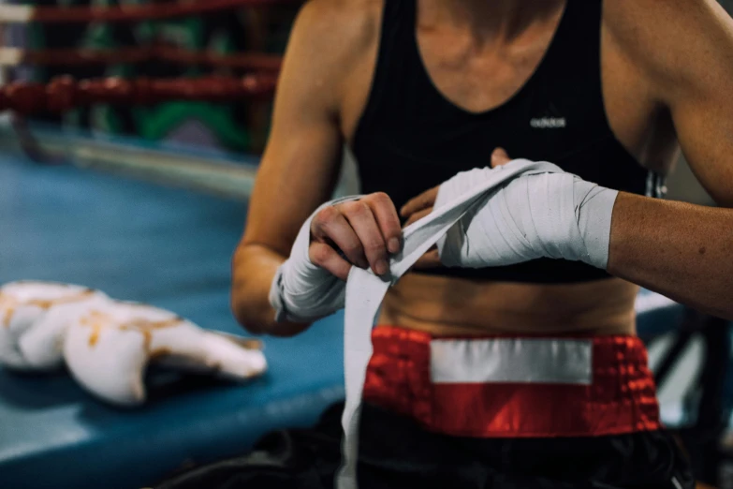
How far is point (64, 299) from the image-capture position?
48.2 inches

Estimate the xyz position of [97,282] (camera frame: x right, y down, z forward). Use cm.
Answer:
(-60, 8, 173)

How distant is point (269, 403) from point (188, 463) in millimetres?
246

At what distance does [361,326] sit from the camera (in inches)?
25.6

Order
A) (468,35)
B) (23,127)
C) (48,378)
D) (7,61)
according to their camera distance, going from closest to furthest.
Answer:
1. (468,35)
2. (48,378)
3. (7,61)
4. (23,127)

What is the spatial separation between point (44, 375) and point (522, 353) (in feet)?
2.49

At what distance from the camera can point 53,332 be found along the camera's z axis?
1149 millimetres

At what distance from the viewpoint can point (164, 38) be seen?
175 inches

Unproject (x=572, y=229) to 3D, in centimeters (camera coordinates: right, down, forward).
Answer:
(17, -1, 65)

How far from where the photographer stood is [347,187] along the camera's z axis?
182 cm

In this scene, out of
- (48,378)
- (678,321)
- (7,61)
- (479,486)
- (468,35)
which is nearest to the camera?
(479,486)

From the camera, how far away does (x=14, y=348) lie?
3.87 feet

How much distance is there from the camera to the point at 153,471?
1.00 m

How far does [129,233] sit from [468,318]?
1603 mm

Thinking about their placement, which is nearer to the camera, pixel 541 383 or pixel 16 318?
pixel 541 383

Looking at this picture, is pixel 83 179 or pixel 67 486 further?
pixel 83 179

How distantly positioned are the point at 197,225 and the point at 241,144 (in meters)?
1.68

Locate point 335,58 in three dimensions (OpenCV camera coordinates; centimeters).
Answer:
(-4, -23, 94)

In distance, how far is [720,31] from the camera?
0.75m

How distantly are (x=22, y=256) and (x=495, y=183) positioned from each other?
169cm

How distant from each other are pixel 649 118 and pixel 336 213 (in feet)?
1.22

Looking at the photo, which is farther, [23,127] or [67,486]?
[23,127]

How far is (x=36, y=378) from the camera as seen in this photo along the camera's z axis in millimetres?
1176
